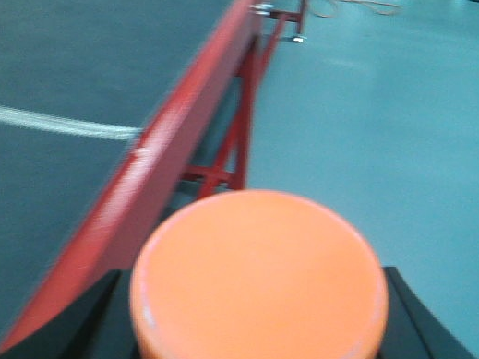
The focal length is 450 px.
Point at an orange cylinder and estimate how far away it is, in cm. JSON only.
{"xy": [258, 290], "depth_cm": 8.5}
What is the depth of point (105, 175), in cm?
51.6
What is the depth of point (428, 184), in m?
2.162
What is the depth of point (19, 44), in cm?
75.1
